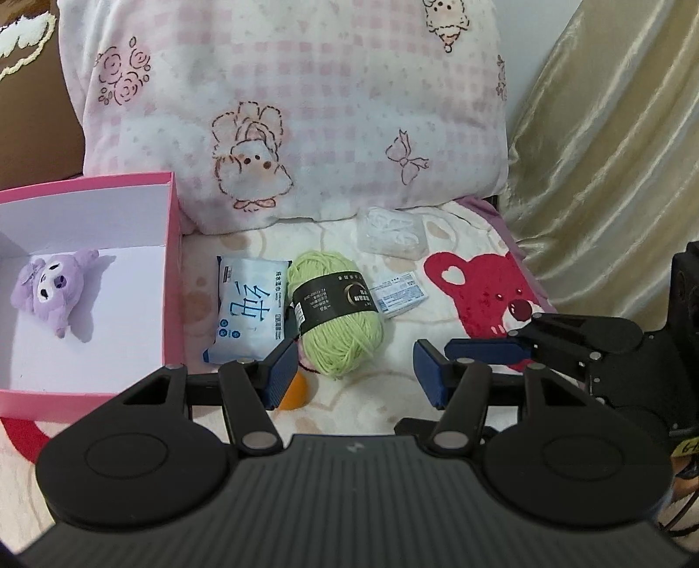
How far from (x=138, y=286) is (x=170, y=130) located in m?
0.170

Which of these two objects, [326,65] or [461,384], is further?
[326,65]

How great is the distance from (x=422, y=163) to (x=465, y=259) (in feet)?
0.504

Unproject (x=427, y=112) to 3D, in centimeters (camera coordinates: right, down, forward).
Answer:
(10.5, -22.3, 41.7)

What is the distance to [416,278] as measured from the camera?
1.387 feet

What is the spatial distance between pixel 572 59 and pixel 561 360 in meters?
0.836

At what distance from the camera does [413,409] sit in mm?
309

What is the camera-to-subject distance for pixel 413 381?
1.088 ft

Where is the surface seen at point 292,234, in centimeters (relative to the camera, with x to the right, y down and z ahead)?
(-7.5, -4.3, 39.8)

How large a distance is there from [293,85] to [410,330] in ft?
1.039

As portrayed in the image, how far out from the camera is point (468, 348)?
207mm

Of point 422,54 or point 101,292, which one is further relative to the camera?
point 422,54

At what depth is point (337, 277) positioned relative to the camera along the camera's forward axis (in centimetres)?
30.3

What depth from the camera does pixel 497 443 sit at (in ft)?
0.184

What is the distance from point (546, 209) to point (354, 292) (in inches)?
28.85

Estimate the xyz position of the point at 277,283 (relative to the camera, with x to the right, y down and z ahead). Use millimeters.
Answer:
(-80, 15, 335)

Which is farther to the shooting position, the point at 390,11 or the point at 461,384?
the point at 390,11

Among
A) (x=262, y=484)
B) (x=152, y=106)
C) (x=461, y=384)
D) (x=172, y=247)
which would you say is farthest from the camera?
(x=152, y=106)

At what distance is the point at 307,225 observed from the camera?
414 mm

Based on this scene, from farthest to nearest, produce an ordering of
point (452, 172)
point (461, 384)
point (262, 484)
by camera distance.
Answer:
point (452, 172) → point (461, 384) → point (262, 484)

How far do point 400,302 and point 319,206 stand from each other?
0.157 meters

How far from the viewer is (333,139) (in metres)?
0.378

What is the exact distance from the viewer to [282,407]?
271 millimetres
